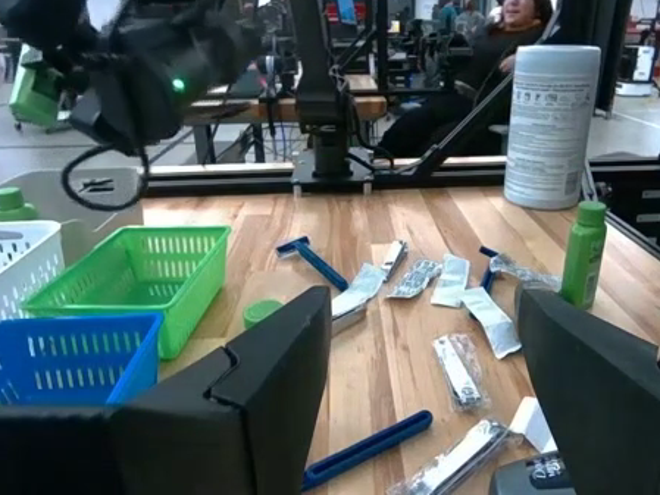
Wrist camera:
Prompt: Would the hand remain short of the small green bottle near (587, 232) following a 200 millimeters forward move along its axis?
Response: yes

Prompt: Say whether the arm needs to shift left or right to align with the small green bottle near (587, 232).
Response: Right, judging by the image.

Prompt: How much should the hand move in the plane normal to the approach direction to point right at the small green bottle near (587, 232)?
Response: Move the gripper 156 millimeters right and 79 millimeters down.

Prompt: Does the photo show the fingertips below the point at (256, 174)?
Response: Yes.

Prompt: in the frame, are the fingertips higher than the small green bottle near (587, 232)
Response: No.

